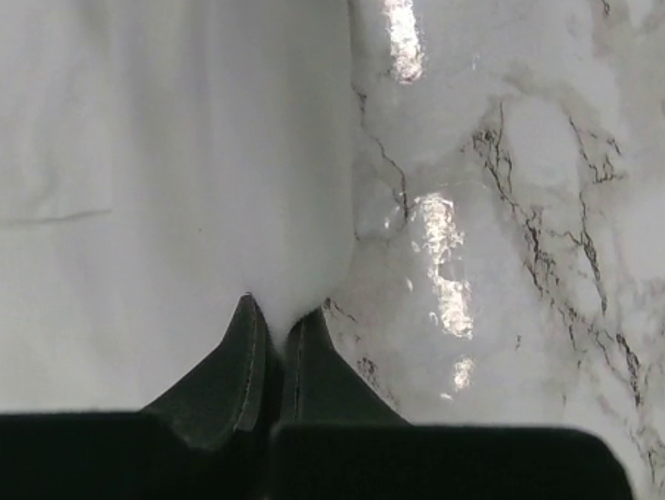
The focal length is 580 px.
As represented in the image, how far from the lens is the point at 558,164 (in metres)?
0.22

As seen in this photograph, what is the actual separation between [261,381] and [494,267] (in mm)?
148

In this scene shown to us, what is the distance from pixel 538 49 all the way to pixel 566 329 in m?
0.11

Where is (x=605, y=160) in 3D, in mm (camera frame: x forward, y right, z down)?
(221, 103, -34)

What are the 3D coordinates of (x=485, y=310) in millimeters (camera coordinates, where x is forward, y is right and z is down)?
(222, 58, 23)

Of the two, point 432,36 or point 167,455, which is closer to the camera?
point 167,455

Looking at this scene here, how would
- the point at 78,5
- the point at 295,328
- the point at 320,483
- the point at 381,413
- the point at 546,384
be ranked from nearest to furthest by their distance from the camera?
the point at 320,483
the point at 381,413
the point at 295,328
the point at 78,5
the point at 546,384

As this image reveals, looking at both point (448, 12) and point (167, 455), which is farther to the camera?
point (448, 12)

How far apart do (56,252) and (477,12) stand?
0.570 ft

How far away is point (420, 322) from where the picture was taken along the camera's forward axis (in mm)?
219

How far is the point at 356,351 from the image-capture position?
8.57 inches

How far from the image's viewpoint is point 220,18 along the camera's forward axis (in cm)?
19.0

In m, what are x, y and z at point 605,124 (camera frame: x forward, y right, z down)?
(0.220, 0.103, -0.047)

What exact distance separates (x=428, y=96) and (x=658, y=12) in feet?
0.31

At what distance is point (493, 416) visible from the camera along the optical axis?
226 mm

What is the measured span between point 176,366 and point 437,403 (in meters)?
0.10

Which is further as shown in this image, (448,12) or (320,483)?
(448,12)

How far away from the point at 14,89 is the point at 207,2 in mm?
72

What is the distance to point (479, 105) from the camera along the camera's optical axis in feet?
0.70

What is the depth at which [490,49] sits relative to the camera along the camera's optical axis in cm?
21.2

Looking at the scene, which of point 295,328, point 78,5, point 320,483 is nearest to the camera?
point 320,483

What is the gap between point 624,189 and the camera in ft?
0.73

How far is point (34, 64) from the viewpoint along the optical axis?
19.0 centimetres
